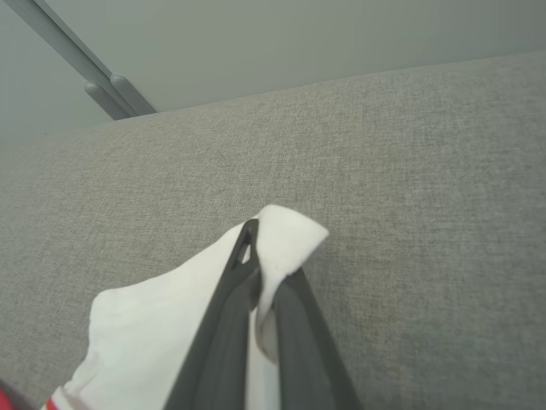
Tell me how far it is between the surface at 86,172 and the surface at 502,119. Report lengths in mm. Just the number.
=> 227
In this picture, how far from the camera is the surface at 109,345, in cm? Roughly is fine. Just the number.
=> 11
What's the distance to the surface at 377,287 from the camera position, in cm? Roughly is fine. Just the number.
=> 10
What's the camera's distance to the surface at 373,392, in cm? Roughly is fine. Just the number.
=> 9
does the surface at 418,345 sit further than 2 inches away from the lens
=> yes
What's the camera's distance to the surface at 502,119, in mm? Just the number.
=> 118
